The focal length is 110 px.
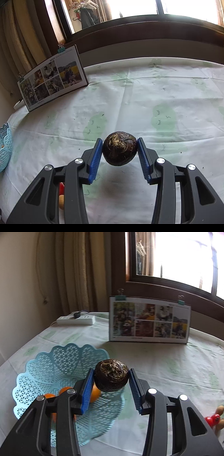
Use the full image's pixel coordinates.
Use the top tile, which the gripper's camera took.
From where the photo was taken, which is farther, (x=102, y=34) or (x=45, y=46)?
(x=45, y=46)

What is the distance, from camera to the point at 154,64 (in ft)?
0.983

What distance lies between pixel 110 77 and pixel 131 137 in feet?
0.786

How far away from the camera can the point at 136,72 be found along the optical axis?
0.294m

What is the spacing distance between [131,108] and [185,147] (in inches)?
4.66

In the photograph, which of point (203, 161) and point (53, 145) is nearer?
point (203, 161)

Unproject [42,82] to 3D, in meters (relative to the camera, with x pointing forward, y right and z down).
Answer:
(0.306, -0.246, -0.106)

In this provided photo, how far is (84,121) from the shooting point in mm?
210

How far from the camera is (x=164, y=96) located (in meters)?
0.197

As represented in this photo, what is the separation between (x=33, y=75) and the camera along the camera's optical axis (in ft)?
0.953

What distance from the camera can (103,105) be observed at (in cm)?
22.7

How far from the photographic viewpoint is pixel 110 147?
0.352 ft

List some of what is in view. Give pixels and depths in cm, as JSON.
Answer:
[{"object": "tablecloth", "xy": [172, 96], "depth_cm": 18.9}]

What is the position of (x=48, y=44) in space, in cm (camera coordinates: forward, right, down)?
(59.3, -51.3, -52.5)

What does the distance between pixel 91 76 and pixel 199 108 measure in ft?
1.108

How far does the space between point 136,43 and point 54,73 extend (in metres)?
0.473

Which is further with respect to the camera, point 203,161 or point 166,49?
point 166,49

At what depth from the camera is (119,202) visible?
0.092 metres
